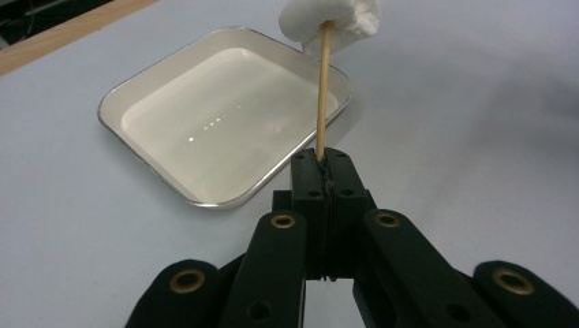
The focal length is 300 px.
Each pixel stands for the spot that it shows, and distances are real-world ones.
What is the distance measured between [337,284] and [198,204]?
0.089 meters

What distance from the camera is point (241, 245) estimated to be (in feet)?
0.565

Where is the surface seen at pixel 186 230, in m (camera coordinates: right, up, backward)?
(-0.062, -0.040, -0.179)

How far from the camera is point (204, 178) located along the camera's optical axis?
199 millimetres

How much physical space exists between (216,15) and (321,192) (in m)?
0.312

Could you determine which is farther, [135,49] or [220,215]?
[135,49]

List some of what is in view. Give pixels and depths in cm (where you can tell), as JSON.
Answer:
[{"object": "marshmallow", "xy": [331, 21], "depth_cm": 12.2}, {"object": "skewer", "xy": [322, 88]}]

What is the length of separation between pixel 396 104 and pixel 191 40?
0.211 meters

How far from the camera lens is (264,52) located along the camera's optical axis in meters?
0.270

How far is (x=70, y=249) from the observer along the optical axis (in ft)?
0.576

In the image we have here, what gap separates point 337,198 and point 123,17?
0.372 meters

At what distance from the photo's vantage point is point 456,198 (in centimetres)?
18.3

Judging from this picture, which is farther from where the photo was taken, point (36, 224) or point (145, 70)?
point (145, 70)

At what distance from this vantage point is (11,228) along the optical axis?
0.185 m

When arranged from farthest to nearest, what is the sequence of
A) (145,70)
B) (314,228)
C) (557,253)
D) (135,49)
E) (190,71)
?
(135,49), (190,71), (145,70), (557,253), (314,228)

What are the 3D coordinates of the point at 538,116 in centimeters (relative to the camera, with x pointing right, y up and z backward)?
(18.7, 3.6, -22.1)

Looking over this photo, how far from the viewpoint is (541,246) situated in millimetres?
164

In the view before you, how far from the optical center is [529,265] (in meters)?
0.159
